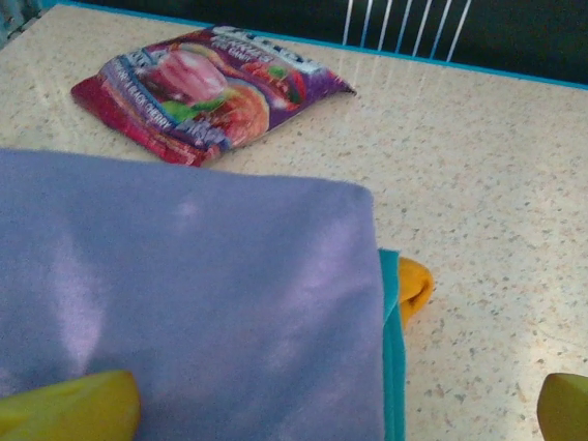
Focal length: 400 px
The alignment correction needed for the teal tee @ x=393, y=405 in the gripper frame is 1 inch right and 1 inch down.
